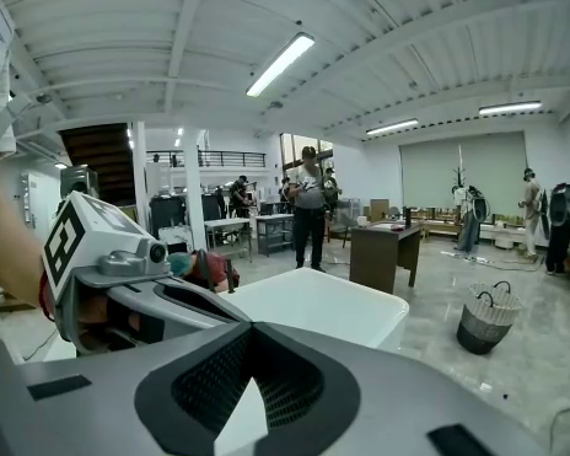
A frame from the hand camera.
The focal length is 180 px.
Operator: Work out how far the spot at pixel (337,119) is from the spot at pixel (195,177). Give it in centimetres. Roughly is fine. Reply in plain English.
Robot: The distance separating the spot at pixel (337,119) and the spot at pixel (195,177) is roughly 337 centimetres.
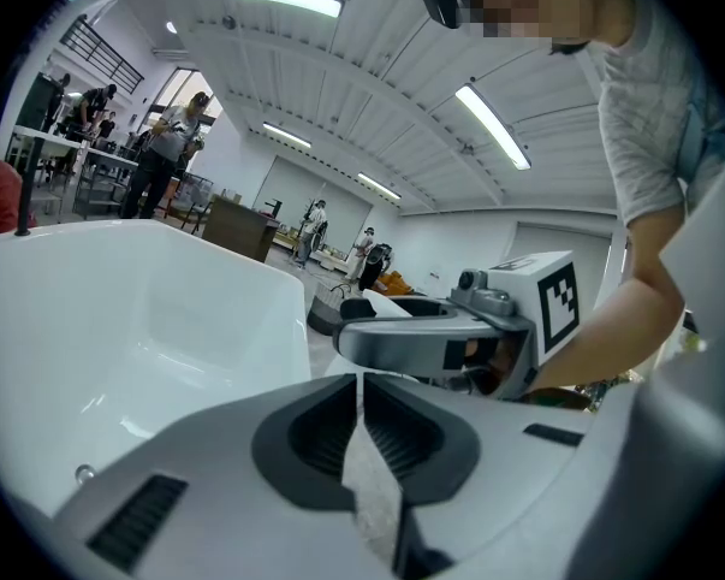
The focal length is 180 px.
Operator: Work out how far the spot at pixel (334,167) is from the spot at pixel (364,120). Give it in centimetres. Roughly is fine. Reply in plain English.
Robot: The distance separating the spot at pixel (334,167) and the spot at pixel (364,120) is roughly 228 centimetres.
